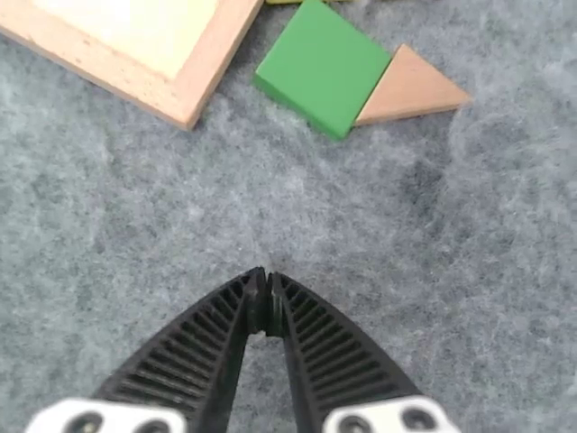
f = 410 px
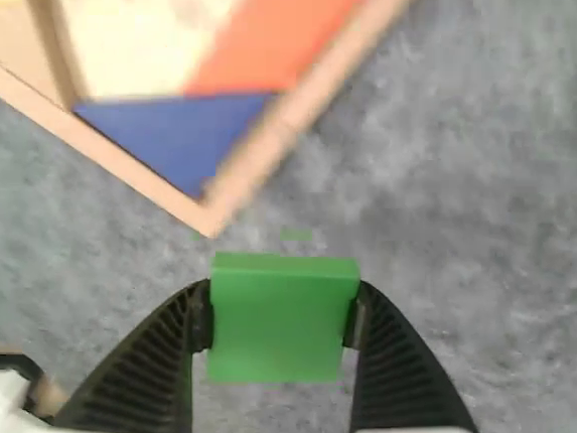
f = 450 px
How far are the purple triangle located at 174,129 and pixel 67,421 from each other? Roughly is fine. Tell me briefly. ~0.10 meters
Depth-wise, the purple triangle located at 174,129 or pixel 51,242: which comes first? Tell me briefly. The purple triangle located at 174,129 is in front.
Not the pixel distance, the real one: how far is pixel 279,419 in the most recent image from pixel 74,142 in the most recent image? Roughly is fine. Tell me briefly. approx 0.16 meters
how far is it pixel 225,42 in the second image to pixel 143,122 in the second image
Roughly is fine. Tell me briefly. Estimated: 0.04 meters.
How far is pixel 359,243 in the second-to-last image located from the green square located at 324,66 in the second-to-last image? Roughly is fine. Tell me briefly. That's roughly 0.06 meters.
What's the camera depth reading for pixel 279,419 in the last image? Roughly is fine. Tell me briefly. That's 0.23 meters.
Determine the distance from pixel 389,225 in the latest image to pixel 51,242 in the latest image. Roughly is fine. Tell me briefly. Best guess: 0.14 meters.
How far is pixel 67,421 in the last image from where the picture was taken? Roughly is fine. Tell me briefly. Close to 0.08 meters.
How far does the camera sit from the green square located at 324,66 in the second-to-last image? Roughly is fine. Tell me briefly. Somewhere near 0.13 meters.
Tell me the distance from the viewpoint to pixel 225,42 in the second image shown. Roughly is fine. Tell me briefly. It's about 0.14 meters away.
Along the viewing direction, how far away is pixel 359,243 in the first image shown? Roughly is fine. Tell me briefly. Roughly 0.14 meters.
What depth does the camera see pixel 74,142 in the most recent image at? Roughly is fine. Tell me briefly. 0.16 meters, roughly.
